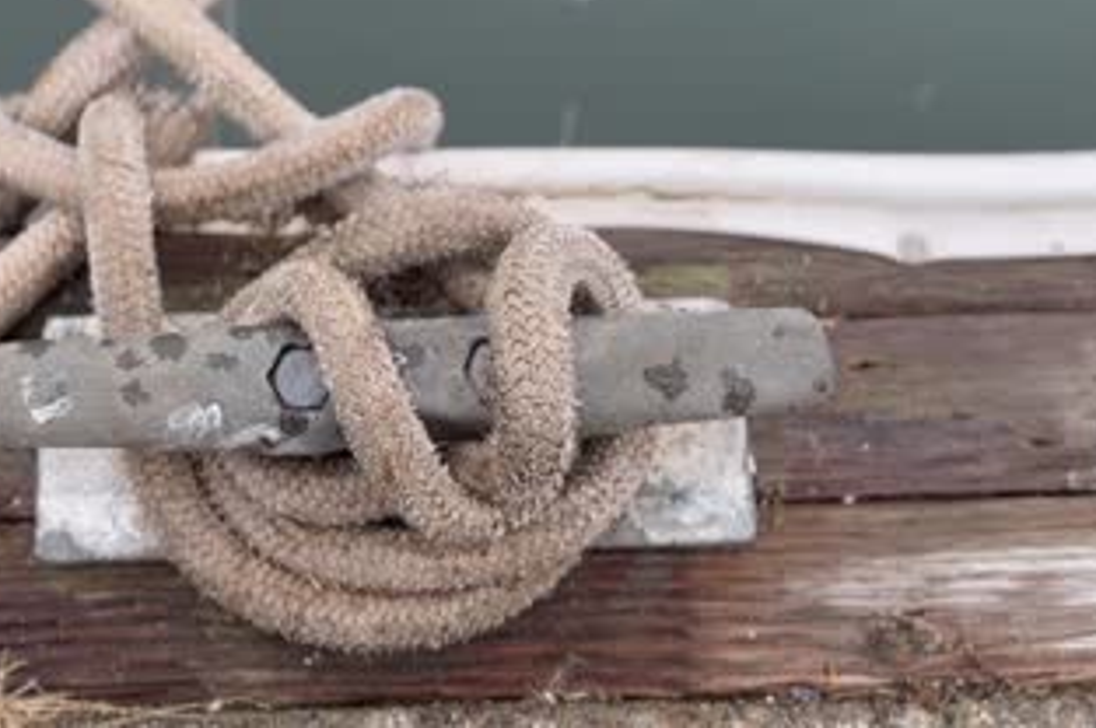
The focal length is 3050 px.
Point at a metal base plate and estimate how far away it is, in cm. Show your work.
Position in the image: (653, 519)
Edge pixels: (36, 498), (751, 484)
Span in pixels = sqrt((751 - 36)^2 + (498 - 484)^2) = 715 px
Physical span: about 24.3 cm
Distance = focal length * physical span / span in pixels = 3050 * 24.3 / 715 = 103.7 cm
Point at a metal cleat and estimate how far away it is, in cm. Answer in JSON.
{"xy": [442, 383], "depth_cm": 96.9}
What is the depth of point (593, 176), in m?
1.206
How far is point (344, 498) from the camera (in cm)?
99.8
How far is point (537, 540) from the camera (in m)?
0.995
